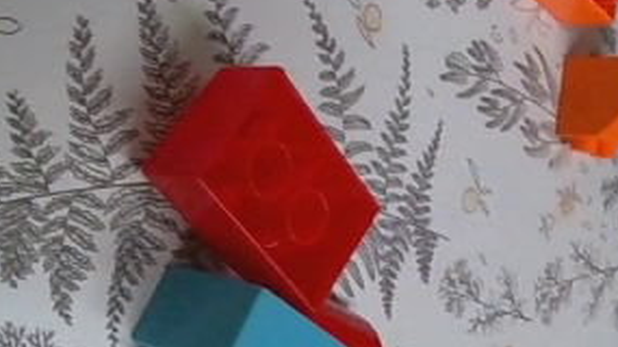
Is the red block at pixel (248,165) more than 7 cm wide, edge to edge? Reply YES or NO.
NO
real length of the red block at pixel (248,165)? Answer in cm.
5.1 cm
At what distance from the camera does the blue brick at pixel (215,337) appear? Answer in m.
0.168 m
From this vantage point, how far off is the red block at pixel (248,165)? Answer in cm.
17.5 cm
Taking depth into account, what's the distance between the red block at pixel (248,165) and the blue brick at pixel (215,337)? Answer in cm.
3.5 cm
